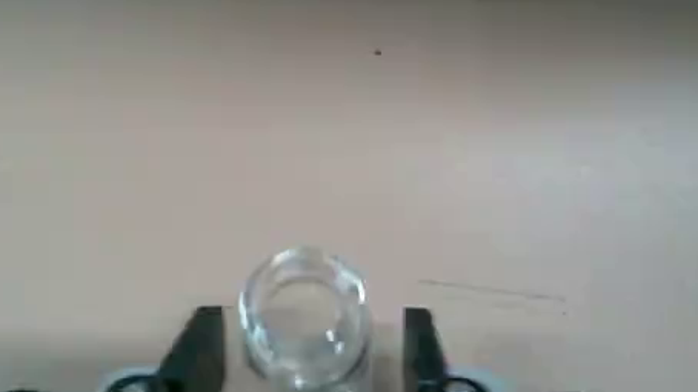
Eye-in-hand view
Question: Are the gripper fingertips closer than 18 mm to the sample vial at pixel [309, 357]?
Answer: no

